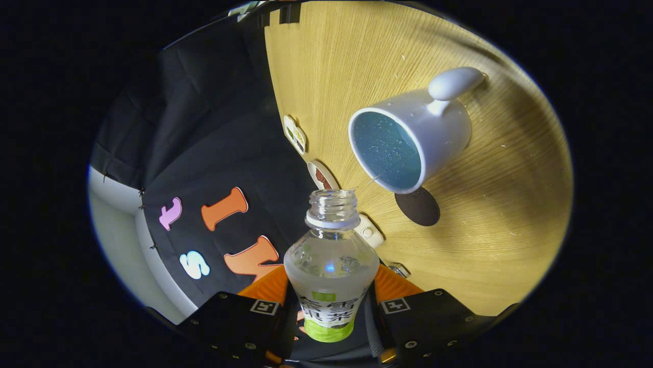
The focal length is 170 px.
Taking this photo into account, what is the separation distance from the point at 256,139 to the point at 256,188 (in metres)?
0.33

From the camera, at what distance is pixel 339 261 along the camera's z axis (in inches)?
3.45

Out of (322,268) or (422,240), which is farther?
(422,240)

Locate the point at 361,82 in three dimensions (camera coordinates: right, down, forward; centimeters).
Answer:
(4.4, -18.0, 19.0)

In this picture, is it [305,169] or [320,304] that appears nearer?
[320,304]

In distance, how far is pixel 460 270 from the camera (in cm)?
21.7

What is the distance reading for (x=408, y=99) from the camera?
7.9 centimetres

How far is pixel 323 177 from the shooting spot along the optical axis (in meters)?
0.54

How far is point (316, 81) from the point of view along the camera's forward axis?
0.877ft

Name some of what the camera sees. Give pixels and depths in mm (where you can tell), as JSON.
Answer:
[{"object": "uncapped juice bottle", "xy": [330, 266], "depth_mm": 86}, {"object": "white mug", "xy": [410, 135]}]

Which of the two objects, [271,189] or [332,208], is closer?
[332,208]

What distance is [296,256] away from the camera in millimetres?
95

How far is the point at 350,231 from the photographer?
97mm

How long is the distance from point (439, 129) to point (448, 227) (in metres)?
0.21

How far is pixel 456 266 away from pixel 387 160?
0.29 meters

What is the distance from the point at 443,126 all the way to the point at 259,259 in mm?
817

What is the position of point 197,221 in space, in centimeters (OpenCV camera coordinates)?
(-74.9, 19.4, 70.0)

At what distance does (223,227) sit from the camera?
27.52 inches
